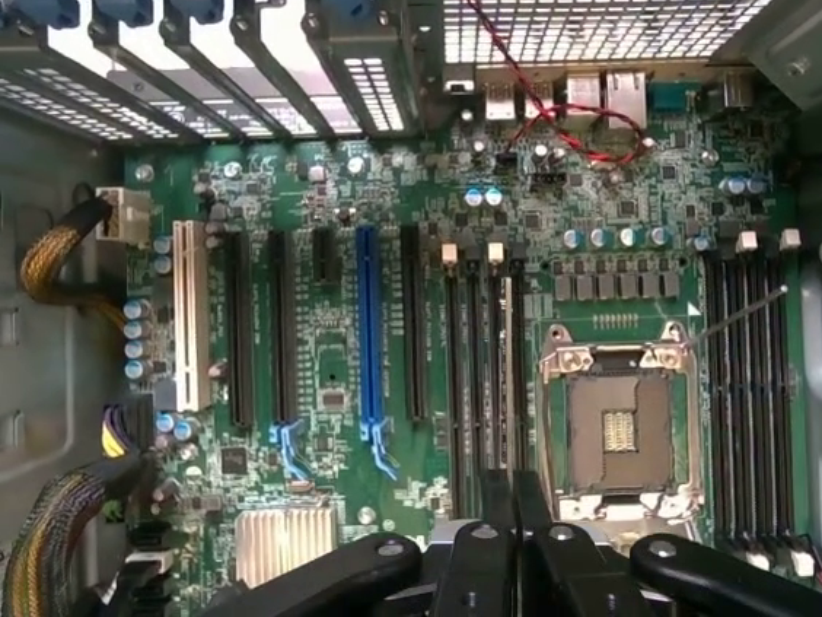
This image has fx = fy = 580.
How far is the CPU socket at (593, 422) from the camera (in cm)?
27.8
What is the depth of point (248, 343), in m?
0.268
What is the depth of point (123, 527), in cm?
26.1
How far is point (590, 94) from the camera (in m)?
0.247
